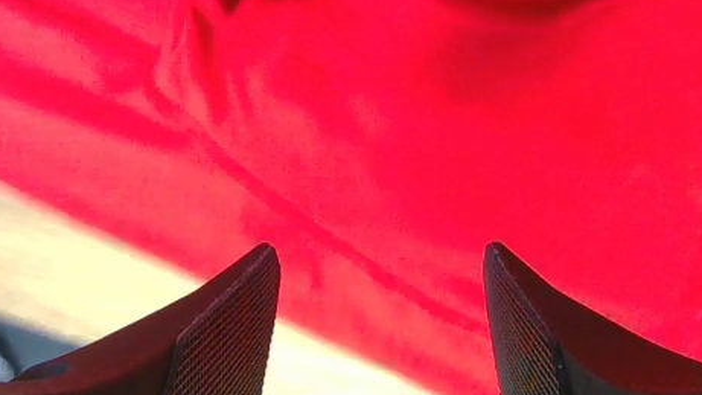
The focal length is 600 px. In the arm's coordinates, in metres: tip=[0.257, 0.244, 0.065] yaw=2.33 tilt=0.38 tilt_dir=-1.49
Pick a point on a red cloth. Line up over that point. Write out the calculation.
Red cloth: pixel (378, 44)
Where the gripper would land: (432, 143)
Offset right in the image ≈ -0.017 m
Offset up in the image ≈ 0.031 m
Image right, in the arm's axes = (cos(yaw), sin(yaw)) = (cos(2.33), sin(2.33)) = (-0.688, 0.725)
Image up, in the arm's axes = (-sin(yaw), cos(yaw)) = (-0.725, -0.688)
Move = offset right · image right + offset up · image up = -0.017 · (-0.688, 0.725) + 0.031 · (-0.725, -0.688) = (-0.011, -0.034) m
Target = tip + move = (0.257, 0.244) + (-0.011, -0.034) = (0.246, 0.210) m
Length of the move = √((-0.011)² + (-0.034)²) = 0.036 m
Lined up already (within 0.02 m)? 0.036 ≥ 0.02, so no
